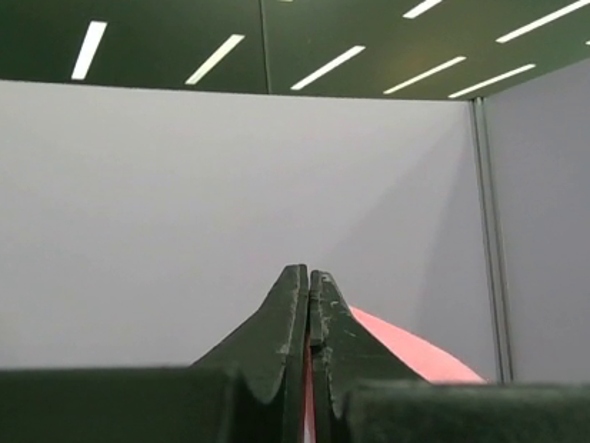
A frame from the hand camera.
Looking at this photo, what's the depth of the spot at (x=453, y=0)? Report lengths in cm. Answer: 236.8
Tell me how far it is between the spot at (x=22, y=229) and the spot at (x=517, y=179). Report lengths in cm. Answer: 94.7
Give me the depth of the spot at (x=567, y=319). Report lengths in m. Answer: 1.078
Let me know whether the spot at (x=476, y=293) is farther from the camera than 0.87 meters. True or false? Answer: true
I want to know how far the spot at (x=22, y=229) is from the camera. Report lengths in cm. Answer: 83.5
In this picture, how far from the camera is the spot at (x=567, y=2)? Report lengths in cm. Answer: 249.5
